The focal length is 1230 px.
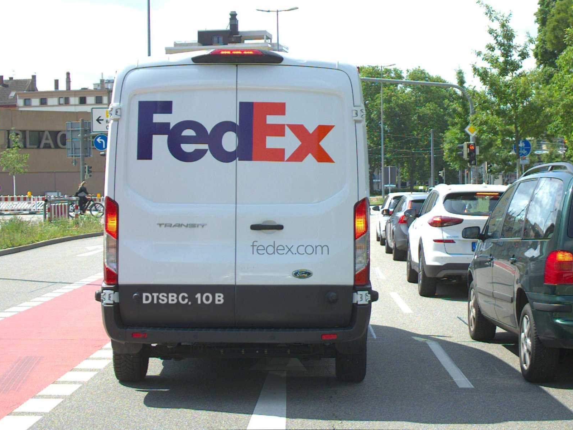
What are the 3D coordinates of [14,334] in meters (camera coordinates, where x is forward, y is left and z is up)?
(13.18, 2.90, -1.27)

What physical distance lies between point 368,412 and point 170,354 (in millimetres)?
1780

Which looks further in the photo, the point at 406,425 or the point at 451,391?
the point at 451,391

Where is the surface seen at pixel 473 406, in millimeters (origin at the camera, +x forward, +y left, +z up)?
(8852, -1349, -1377)

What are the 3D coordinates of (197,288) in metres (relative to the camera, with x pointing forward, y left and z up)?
(8.65, 0.63, -0.52)

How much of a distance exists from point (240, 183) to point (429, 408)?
2.10 metres

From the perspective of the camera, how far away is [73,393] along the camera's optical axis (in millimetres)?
9344

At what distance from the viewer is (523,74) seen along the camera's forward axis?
31.2 metres

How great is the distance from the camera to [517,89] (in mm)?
31149

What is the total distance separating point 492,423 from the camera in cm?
828

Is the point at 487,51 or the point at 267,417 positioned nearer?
the point at 267,417

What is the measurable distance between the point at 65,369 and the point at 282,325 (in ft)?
8.85

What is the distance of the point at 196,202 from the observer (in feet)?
28.6

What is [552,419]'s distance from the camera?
8.43 m

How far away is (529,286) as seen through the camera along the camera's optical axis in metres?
9.34

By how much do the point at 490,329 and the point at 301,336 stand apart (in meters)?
4.13

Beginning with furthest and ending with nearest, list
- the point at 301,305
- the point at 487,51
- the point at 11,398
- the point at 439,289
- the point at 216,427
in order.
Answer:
the point at 487,51 > the point at 439,289 > the point at 11,398 > the point at 301,305 > the point at 216,427

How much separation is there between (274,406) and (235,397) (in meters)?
0.40

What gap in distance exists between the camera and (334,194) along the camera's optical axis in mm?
8724

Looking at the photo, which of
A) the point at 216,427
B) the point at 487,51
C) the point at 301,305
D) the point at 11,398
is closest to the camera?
the point at 216,427

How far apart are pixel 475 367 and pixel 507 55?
22.5 metres

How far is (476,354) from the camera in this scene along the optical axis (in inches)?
463

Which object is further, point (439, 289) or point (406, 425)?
point (439, 289)
